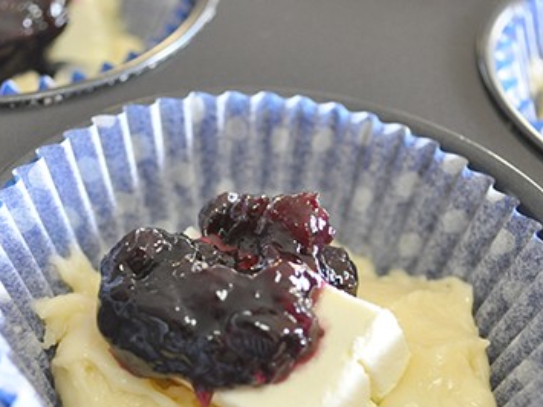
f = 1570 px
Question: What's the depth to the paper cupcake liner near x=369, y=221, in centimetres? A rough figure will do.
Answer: About 20 centimetres from the camera.

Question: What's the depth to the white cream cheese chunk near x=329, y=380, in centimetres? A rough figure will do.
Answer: About 16 centimetres from the camera.

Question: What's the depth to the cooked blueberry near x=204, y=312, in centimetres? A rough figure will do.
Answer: About 16 centimetres from the camera.

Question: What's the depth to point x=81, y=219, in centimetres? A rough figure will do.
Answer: About 19 centimetres from the camera.

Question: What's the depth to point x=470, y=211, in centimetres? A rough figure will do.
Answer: About 18 centimetres from the camera.

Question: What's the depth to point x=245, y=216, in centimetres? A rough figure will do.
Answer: About 18 centimetres from the camera.

